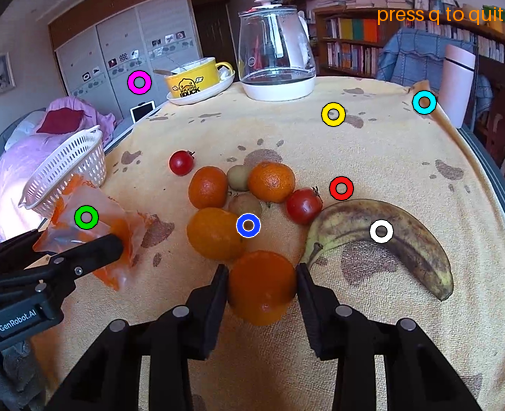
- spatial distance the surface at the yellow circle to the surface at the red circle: 16.4 cm
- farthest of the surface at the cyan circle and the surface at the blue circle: the surface at the cyan circle
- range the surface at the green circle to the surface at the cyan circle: 52.5 cm
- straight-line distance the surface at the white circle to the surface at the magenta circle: 385.7 cm
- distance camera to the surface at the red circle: 19.1 cm
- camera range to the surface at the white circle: 13.1 cm
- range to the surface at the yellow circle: 29.3 cm
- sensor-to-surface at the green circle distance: 11.9 cm
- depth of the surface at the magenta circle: 278.9 cm
